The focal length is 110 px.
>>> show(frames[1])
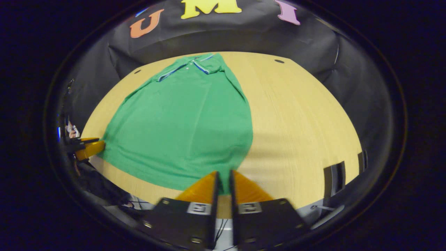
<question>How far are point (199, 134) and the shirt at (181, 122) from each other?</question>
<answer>around 50 mm</answer>
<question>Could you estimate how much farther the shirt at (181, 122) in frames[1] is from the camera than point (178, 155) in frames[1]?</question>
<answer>around 39 mm</answer>
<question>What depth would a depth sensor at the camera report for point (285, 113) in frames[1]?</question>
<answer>around 213 mm</answer>
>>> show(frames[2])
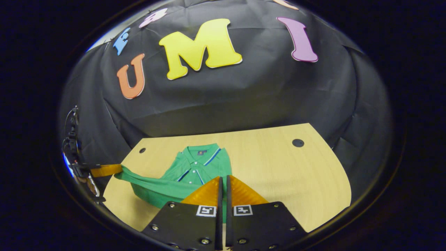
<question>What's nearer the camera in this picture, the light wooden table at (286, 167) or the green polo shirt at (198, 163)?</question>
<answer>the light wooden table</answer>
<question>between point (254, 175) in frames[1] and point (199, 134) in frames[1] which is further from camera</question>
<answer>point (199, 134) in frames[1]</answer>
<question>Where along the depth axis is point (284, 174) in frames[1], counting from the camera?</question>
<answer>around 141 mm</answer>
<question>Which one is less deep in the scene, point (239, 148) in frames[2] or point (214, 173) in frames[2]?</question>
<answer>point (214, 173) in frames[2]</answer>
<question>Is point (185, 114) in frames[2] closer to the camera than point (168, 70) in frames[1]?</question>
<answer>no</answer>
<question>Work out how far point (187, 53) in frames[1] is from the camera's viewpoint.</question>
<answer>around 535 mm</answer>
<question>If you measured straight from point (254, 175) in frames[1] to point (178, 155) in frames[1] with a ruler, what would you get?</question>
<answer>around 123 mm</answer>
